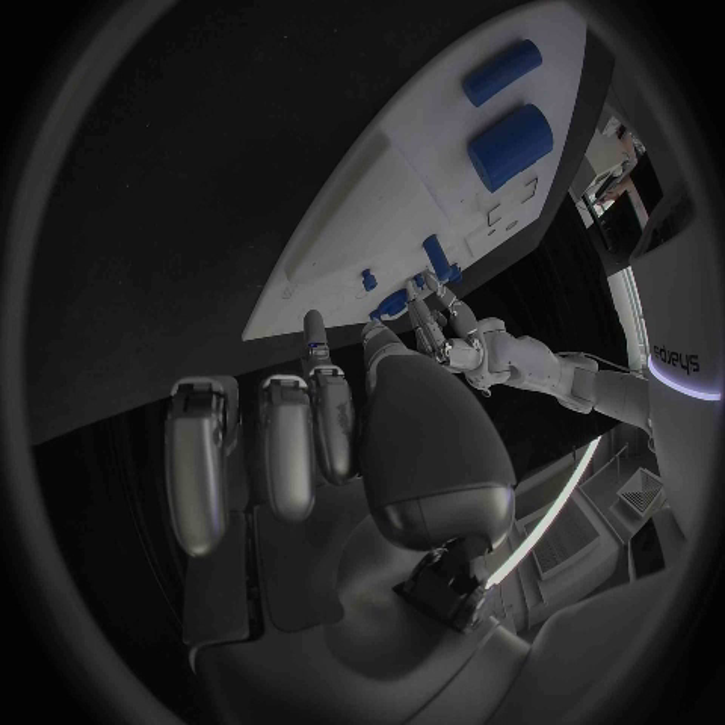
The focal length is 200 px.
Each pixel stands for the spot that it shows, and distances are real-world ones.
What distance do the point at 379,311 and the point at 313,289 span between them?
17.0 cm

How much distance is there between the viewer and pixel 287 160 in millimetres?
78

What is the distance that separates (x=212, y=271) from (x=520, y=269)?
4.927 ft

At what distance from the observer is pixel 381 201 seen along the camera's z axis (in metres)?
0.11

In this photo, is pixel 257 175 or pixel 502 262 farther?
pixel 502 262

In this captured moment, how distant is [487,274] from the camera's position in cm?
53.4

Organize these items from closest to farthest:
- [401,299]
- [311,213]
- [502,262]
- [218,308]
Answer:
[311,213], [218,308], [401,299], [502,262]

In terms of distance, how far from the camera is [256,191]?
3.30 inches

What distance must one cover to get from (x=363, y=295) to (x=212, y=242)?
0.20 metres

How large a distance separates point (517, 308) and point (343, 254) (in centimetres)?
137.4

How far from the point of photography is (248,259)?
12.1 centimetres

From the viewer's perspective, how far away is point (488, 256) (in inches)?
14.47

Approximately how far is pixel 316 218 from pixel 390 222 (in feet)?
0.18

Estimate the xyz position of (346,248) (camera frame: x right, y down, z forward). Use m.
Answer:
(-0.008, -0.067, 0.141)

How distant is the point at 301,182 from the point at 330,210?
0.84 inches

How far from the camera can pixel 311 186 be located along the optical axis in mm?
98

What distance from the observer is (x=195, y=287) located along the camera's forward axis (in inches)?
4.46

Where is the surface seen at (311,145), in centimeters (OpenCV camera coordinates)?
(-2.2, -8.5, 7.7)

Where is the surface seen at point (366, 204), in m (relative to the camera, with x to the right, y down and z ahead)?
(0.005, -0.076, 0.109)

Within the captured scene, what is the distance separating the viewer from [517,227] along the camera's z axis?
10.35 inches

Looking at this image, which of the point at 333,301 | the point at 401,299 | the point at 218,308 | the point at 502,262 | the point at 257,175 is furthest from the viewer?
the point at 502,262

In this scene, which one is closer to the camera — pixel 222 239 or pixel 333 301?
pixel 222 239

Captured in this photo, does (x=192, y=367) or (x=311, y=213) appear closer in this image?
(x=311, y=213)
